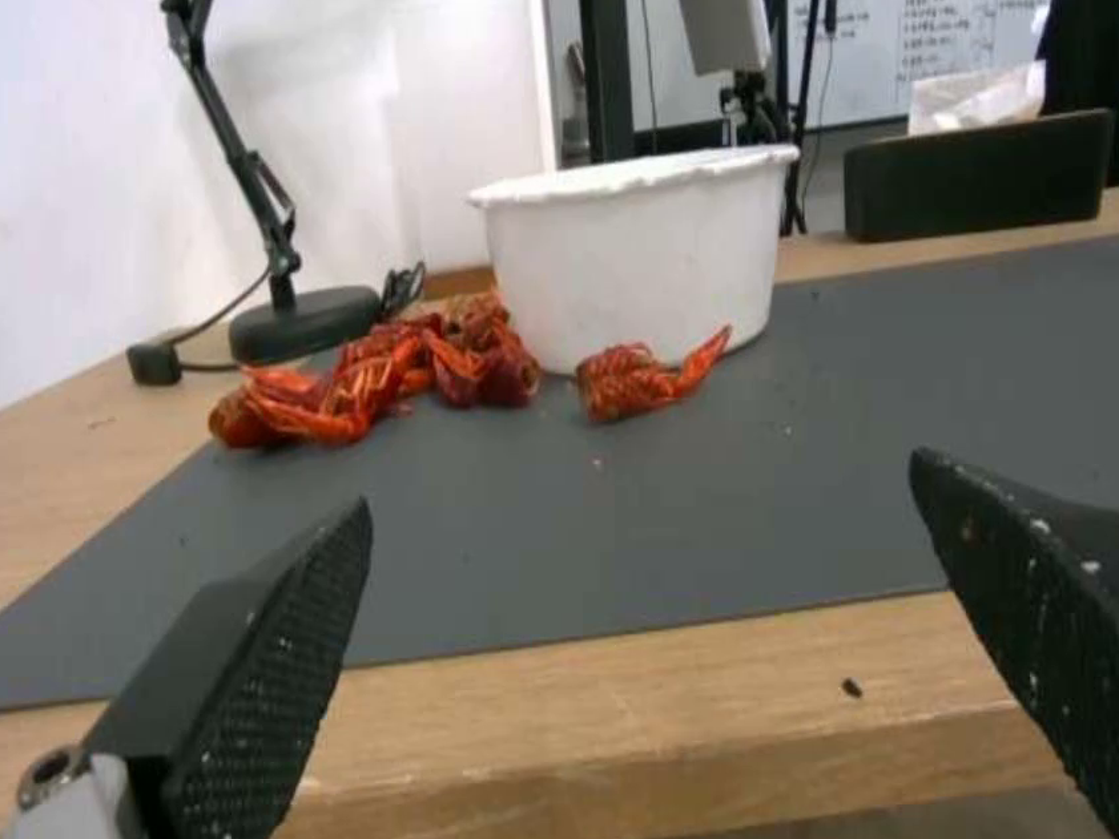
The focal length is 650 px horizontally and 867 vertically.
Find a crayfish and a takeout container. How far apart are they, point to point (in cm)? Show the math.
Crayfish: pixel (465, 354), depth: about 41.9 cm
Takeout container: pixel (651, 250), depth: about 36.6 cm
Gap in the image plane: about 12.0 cm
Depth gap = 41.9 - 36.6 = 5.3 cm
Straight-line distance = sqrt(gap in the image plane^2 + depth gap^2) = sqrt(12.0^2 + 5.3^2) = 13.1 cm
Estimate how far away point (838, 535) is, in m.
0.228
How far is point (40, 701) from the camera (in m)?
0.211
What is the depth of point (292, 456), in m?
0.362
